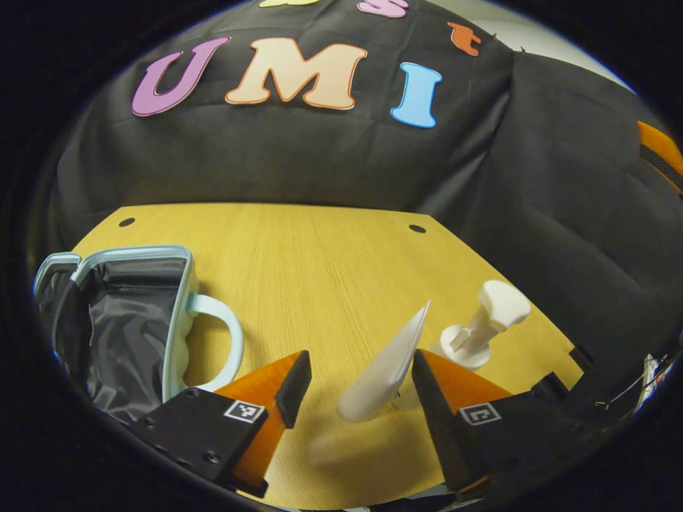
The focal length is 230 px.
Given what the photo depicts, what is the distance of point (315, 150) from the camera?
0.57 metres

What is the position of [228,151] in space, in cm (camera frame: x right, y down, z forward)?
(-31.5, -31.9, 50.0)

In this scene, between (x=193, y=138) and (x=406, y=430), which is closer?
(x=406, y=430)

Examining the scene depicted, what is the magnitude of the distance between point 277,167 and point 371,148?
277 mm

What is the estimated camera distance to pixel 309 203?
26.78 inches

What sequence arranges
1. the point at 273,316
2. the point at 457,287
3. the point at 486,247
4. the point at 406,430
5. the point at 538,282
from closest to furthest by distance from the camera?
the point at 406,430
the point at 273,316
the point at 457,287
the point at 538,282
the point at 486,247

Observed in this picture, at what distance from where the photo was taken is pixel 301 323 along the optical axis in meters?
0.29

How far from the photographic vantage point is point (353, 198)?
27.53 inches

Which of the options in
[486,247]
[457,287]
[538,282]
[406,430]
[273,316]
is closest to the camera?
[406,430]

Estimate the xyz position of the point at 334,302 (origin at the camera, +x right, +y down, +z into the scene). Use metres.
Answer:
(-0.011, 0.080, 0.338)

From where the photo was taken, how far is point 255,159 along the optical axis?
543 millimetres

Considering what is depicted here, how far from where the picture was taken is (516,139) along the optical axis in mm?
546

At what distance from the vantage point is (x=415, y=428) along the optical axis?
0.17m

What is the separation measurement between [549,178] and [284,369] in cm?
88.5

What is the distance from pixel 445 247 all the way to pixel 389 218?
0.20m

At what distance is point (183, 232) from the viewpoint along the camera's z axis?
0.43 m

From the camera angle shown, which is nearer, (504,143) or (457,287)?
(457,287)

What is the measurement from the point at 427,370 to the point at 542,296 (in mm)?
780

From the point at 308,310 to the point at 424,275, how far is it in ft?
0.82

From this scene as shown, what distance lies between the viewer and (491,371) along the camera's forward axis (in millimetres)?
232

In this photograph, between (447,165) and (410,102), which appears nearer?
(410,102)

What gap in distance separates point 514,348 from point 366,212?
1.901ft

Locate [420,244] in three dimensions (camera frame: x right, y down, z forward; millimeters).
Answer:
(202, -33, 556)
